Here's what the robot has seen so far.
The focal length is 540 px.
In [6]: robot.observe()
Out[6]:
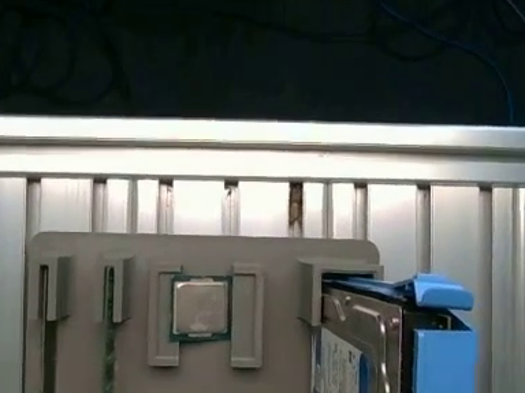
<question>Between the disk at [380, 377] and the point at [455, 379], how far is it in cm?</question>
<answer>roughly 2.7 centimeters</answer>
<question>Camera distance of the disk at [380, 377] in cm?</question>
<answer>roughly 18.7 centimeters</answer>
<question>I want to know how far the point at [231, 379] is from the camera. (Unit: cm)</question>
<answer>roughly 31.3 centimeters</answer>
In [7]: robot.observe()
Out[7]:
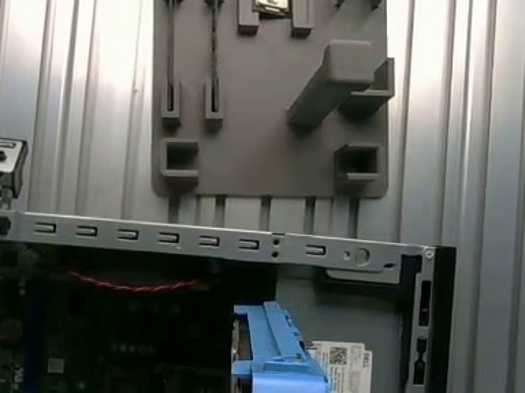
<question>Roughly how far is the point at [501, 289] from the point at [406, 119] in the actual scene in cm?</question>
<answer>roughly 18.0 centimeters</answer>
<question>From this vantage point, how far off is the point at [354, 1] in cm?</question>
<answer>roughly 50.1 centimeters</answer>
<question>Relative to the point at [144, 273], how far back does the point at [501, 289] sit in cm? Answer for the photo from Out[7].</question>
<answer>roughly 20.1 centimeters</answer>
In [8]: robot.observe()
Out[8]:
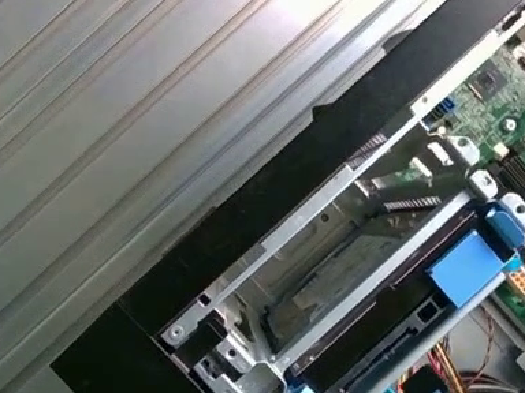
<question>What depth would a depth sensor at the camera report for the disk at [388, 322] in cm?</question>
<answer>roughly 21.9 centimeters</answer>
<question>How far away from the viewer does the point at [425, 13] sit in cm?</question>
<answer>roughly 38.6 centimeters</answer>
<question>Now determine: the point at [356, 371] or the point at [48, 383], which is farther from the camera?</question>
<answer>the point at [48, 383]</answer>
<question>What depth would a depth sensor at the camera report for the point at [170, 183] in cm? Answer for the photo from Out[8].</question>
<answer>roughly 36.9 centimeters</answer>
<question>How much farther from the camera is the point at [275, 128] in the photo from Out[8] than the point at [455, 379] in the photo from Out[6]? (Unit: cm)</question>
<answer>20.5 centimeters</answer>
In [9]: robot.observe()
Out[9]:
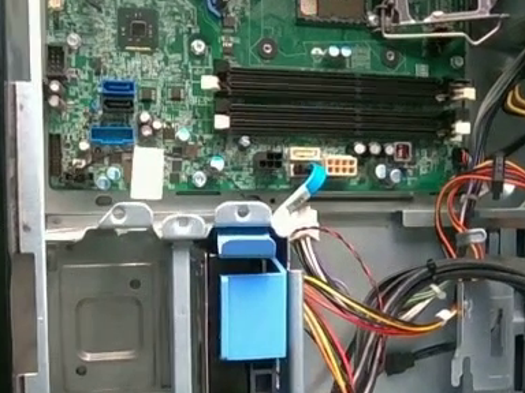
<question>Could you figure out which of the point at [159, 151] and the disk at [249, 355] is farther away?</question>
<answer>the point at [159, 151]</answer>
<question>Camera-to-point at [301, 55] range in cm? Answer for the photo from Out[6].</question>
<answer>roughly 120.9 centimeters</answer>
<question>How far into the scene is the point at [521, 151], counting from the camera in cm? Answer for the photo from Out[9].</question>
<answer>roughly 35.9 centimeters</answer>
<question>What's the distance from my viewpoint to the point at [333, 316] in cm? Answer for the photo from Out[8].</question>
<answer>roughly 21.6 centimeters</answer>
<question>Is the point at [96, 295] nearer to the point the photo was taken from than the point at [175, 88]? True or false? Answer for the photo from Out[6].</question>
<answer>true</answer>
